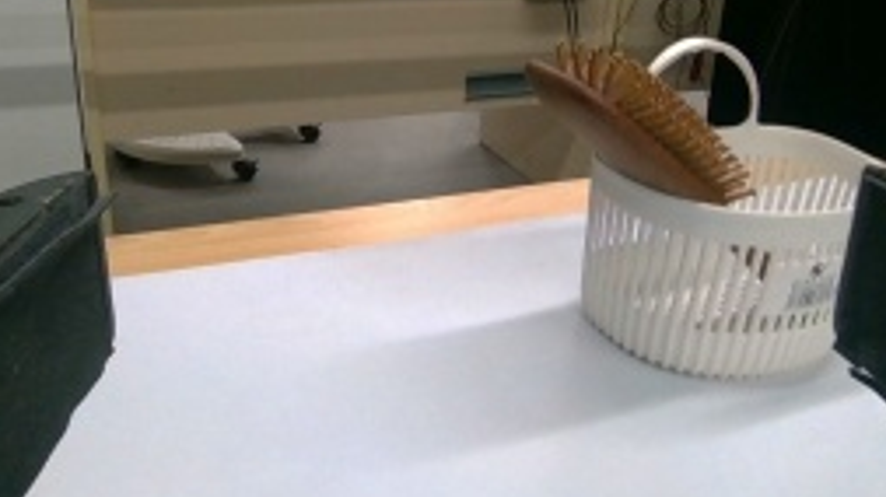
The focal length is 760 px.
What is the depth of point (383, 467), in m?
0.329
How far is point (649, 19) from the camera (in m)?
1.792
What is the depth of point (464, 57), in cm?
168.8
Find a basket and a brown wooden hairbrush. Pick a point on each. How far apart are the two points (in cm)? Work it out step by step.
Basket: pixel (705, 278), depth ≈ 37.0 cm
Brown wooden hairbrush: pixel (621, 110), depth ≈ 33.8 cm
Offset across the image ≈ 9.5 cm
Depth offset = 37.0 - 33.8 = 3.2 cm
Distance = √(offset across the image² + depth offset²) = √(9.5² + 3.2²) = 10.0 cm
